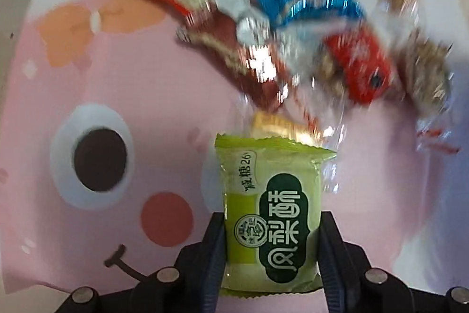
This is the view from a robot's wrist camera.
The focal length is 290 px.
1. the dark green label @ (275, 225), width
1.5 cm
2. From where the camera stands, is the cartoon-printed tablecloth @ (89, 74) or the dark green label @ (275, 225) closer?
the dark green label
